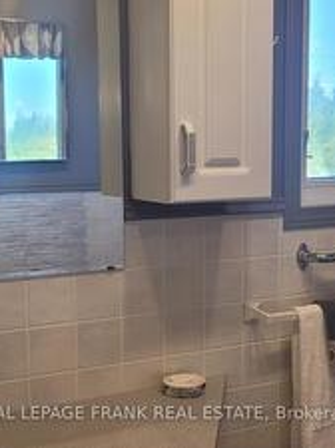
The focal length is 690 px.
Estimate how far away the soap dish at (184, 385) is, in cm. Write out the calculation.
Opposite edges: (161, 383), (206, 383)
Physical size ≈ 11.1 cm
Size in pixels = 206 - 161 = 45 px
Depth = focal length * physical size / size in pixels = 690 * 11.1 / 45 = 170.2 cm
